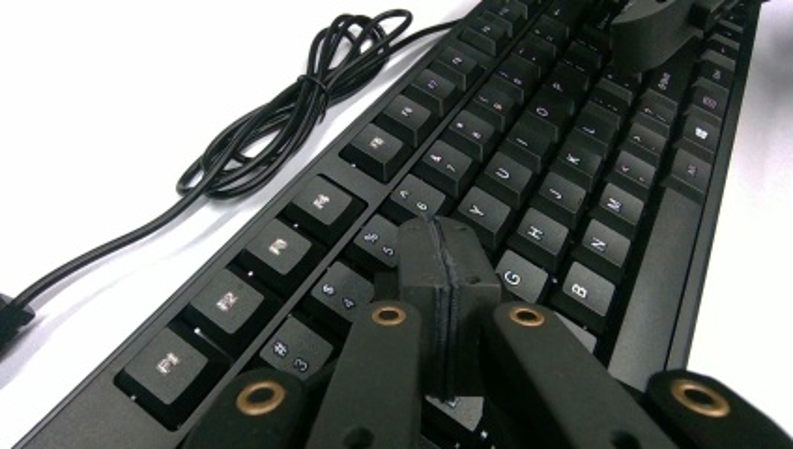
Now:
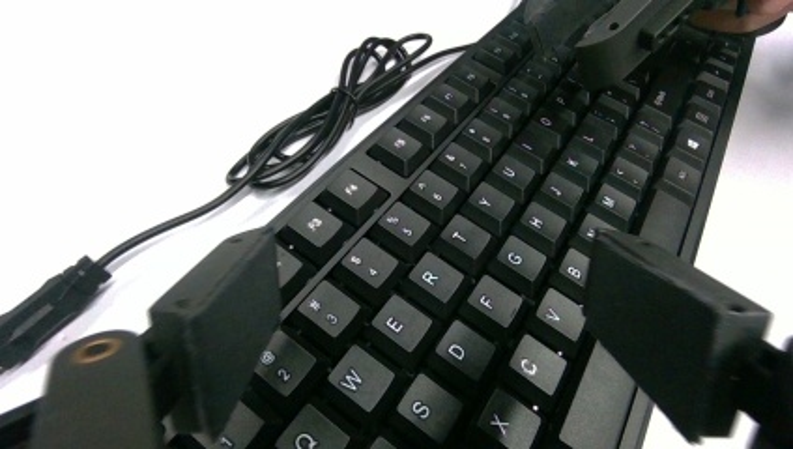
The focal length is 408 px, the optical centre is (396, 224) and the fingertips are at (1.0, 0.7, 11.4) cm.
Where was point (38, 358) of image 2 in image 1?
out of view
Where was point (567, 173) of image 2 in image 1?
[567, 171]
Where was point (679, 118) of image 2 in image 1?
[685, 104]
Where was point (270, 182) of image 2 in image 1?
[229, 190]
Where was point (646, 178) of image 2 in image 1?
[653, 175]
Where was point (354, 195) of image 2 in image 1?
[325, 208]
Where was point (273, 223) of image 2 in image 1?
[230, 246]
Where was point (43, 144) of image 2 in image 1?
out of view
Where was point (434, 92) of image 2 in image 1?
[416, 80]
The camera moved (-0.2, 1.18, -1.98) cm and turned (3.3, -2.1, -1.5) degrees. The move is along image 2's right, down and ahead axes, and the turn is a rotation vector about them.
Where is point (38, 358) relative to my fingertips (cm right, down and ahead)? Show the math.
Match in image 1: out of view, so can't triangulate
Depth by eye ≈ 12.1 cm
Right of the camera ≈ -10.8 cm
Down from the camera ≈ 4.0 cm
From the fingertips = (right, down, depth) - fingertips = (-10.8, 4.0, 12.1) - (1.0, 0.7, 11.4) = (-11.8, 3.3, 0.7) cm
Is that point where the fingertips would close? no
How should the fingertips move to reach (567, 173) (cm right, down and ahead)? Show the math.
Match in image 1: (567, 171)
Lens distortion: small
With the camera's turn undone = (567, 171) rotated by (-3.3, 2.1, 1.5) degrees = (585, 199)
Disparity in y = 199 - 173 = 26 px
Pixels from centre = 199 - 224 = -25 px
Depth = (focal length · move down - pixels from centre · move ahead) / disparity = (408 · 1.18 - (-25) · (-1.98)) / 26 = (481.44 - 49.5) / 26 = 431.94 / 26 = 16.6 cm
Right of the camera = (x - centre x) · depth / focal length = (567 - 396) · 16.6 / 408 = 7.0 cm
Down from the camera = (y - centre y) · depth / focal length = (173 - 224) · 16.6 / 408 = -2.1 cm
From the fingertips = (right, down, depth) - fingertips = (7.0, -2.1, 16.6) - (1.0, 0.7, 11.4) = (6.0, -2.8, 5.2) cm
Is that point where the fingertips would close? no
